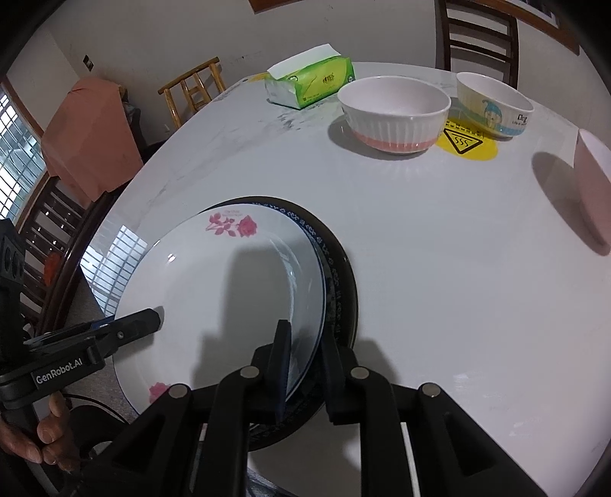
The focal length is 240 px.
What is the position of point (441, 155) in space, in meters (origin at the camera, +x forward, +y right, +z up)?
(0.197, 0.149, 0.116)

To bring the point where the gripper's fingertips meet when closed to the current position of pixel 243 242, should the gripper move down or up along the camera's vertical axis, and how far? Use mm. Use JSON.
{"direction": "up", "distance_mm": 53}

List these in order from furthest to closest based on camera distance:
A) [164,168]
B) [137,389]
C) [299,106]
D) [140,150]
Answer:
[140,150], [164,168], [299,106], [137,389]

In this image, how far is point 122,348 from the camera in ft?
0.446

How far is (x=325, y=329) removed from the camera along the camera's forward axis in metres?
0.106

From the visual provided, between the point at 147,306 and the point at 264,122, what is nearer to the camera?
the point at 147,306

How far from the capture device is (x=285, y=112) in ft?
1.055

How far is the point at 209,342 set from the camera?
6.04 inches

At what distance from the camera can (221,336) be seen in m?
0.153

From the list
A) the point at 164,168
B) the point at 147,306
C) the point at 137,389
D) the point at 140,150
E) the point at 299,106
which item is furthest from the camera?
the point at 140,150

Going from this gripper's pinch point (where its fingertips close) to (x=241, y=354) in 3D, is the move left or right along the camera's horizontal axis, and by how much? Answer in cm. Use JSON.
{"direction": "left", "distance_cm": 4.0}

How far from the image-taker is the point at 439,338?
0.420 feet

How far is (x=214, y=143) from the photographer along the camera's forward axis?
33.8 centimetres

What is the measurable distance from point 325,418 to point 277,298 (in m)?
0.085

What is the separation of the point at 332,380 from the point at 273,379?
0.80 inches

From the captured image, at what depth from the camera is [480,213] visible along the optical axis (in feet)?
0.512

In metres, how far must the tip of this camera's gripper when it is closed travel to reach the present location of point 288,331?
0.026

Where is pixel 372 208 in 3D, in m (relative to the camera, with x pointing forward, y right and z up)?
(0.189, 0.060, 0.048)

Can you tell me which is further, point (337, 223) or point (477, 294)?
point (337, 223)

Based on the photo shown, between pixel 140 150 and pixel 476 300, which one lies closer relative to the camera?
pixel 476 300

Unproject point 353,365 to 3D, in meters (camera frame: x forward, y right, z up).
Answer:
(0.085, 0.021, -0.040)

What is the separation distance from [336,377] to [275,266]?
9.9cm

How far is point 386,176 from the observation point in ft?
0.660

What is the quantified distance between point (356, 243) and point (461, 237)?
0.087 m

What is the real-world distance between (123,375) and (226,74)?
5.045 ft

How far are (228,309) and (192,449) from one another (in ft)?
0.380

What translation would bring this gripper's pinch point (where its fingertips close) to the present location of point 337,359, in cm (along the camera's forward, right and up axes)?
(-4.3, 1.3, -0.1)
